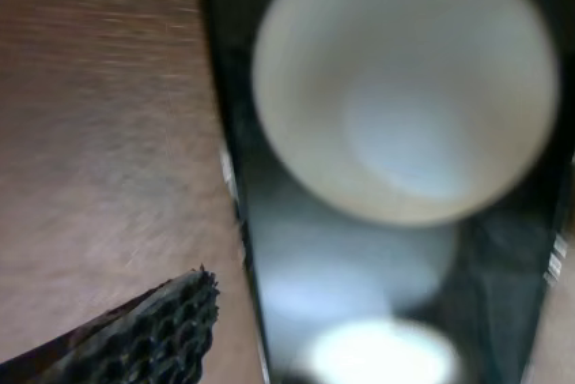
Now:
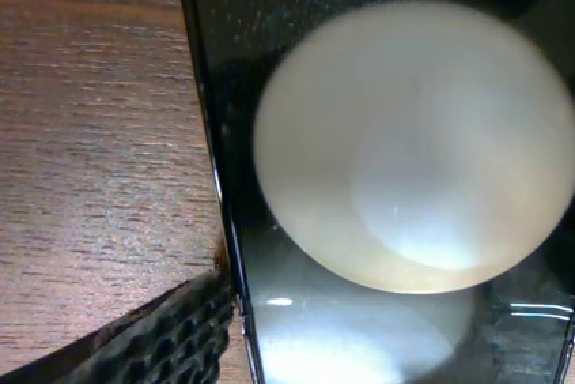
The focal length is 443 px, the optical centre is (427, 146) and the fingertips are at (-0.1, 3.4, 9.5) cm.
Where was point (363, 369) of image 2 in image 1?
[354, 299]
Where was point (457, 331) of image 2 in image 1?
[443, 261]
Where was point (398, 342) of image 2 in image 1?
[388, 272]
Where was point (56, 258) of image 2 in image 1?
[75, 189]
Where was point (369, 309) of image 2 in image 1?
[359, 240]
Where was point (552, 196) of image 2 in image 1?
[532, 137]
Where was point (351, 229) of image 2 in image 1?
[344, 158]
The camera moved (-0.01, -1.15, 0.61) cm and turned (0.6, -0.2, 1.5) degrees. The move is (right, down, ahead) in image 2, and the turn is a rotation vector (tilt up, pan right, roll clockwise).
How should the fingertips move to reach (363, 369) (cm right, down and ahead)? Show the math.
In image 1: (354, 299)
Lens distortion: small
Corrected for the turn = (354, 299) rotated by (-0.6, 0.2, -1.5) degrees = (359, 306)
Shift in y = 306 - 369 = -63 px
Pixels from centre = 306 - 146 = 160 px
Depth = (focal length * move down - pixels from centre * move ahead) / shift = (443 * (-1.15) - 160 * 0.61) / (-63) = (-509.45 - 97.6) / (-63) = -607.05 / (-63) = 9.6 cm
Right of the camera = (x - centre x) * depth / focal length = (363 - 427) * 9.6 / 443 = -1.4 cm
Down from the camera = (y - centre y) * depth / focal length = (369 - 146) * 9.6 / 443 = 4.8 cm
From the fingertips = (right, down, depth) - fingertips = (-1.4, 4.8, 9.6) - (-0.1, 3.4, 9.5) = (-1.3, 1.4, 0.1) cm
Would the fingertips close on that exact spot? maybe
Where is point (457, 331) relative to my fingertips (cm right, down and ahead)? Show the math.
In image 1: (443, 261)
Lens distortion: small
Corrected for the turn = (443, 261) rotated by (-0.6, 0.2, -1.5) degrees = (448, 266)
Shift in y = 266 - 331 = -65 px
Pixels from centre = 266 - 146 = 120 px
Depth = (focal length * move down - pixels from centre * move ahead) / shift = (443 * (-1.15) - 120 * 0.61) / (-65) = (-509.45 - 73.2) / (-65) = -582.65 / (-65) = 9.0 cm
Right of the camera = (x - centre x) * depth / focal length = (457 - 427) * 9.0 / 443 = 0.6 cm
Down from the camera = (y - centre y) * depth / focal length = (331 - 146) * 9.0 / 443 = 3.8 cm
From the fingertips = (right, down, depth) - fingertips = (0.6, 3.8, 9.0) - (-0.1, 3.4, 9.5) = (0.7, 0.4, -0.5) cm
Would the fingertips close on that exact spot? yes
